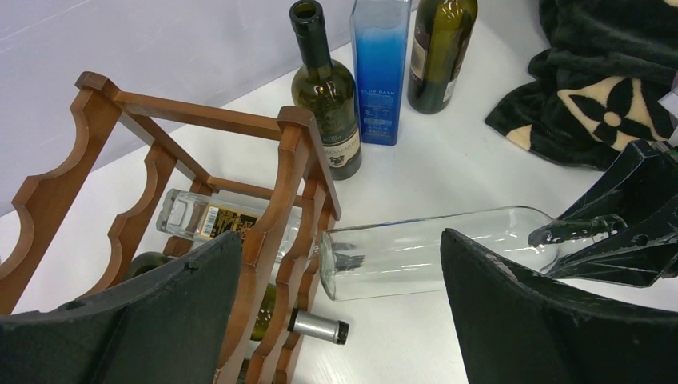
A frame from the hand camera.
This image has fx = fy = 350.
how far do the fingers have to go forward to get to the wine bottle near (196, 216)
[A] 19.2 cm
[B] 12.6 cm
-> A
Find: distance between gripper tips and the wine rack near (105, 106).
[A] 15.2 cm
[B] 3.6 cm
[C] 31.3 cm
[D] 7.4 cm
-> C
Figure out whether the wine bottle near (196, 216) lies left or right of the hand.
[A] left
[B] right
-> A
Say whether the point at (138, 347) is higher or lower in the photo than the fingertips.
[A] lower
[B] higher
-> A
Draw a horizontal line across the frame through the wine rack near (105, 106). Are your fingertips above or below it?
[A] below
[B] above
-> A
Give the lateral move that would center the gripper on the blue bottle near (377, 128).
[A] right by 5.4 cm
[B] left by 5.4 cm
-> A
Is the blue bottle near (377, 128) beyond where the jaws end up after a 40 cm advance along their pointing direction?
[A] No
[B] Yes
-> A
